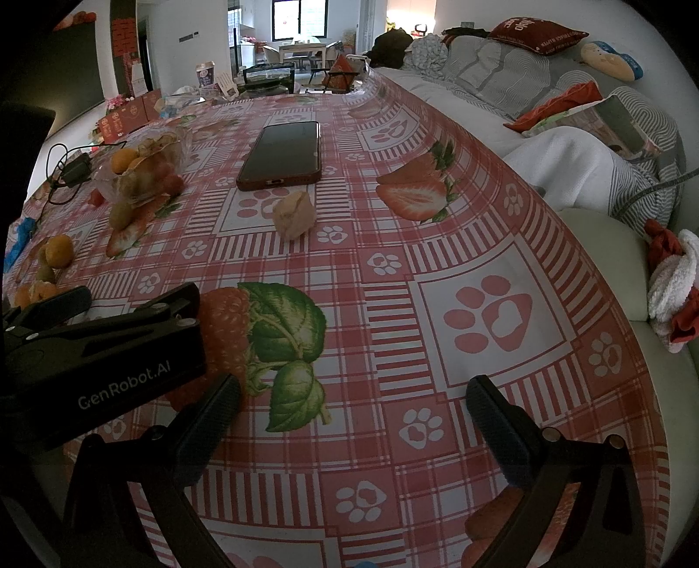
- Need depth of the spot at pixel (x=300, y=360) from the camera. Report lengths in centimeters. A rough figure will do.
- about 12 cm
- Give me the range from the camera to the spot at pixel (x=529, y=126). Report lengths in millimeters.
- about 598 mm
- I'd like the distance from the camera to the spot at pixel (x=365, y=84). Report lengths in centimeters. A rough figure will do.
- about 41 cm
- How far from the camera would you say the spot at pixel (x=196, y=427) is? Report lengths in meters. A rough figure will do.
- about 0.07 m
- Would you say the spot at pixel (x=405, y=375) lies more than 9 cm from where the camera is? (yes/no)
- yes
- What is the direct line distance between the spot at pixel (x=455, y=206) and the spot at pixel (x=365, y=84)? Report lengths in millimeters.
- about 433 mm
